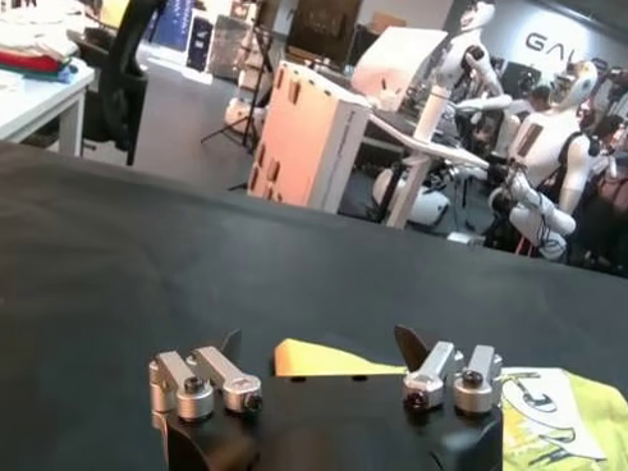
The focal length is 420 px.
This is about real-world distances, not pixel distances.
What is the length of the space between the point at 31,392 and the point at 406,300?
1.244ft

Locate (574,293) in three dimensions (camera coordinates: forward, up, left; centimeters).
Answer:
(70.1, -9.6, -43.1)

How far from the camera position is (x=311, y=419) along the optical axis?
15.1 centimetres

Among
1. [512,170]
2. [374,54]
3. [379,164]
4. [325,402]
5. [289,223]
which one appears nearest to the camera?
[325,402]

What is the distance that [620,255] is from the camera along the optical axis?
9.620 ft

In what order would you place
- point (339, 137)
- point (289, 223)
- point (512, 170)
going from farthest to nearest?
point (512, 170), point (339, 137), point (289, 223)

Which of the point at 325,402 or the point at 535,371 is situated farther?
the point at 535,371

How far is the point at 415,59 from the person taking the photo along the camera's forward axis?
2.426 metres

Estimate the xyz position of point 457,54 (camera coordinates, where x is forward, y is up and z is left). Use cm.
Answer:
(282.6, 121.0, -95.7)

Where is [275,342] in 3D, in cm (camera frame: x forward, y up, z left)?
(36.5, -9.3, 3.4)

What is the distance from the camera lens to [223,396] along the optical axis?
0.164 meters

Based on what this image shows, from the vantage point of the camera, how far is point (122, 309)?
33.7 cm

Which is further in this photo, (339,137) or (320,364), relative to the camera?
(339,137)

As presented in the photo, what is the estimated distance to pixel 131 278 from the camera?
0.374m

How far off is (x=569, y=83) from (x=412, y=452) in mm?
2268

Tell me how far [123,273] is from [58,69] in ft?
2.129

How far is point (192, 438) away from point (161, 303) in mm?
237

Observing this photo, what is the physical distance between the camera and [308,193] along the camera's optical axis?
133.0cm

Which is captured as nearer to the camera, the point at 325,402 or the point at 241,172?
the point at 325,402

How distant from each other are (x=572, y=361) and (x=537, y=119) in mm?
1888

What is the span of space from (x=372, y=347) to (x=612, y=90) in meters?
2.761

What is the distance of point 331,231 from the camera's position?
604 mm

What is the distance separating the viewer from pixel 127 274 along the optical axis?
0.377 meters
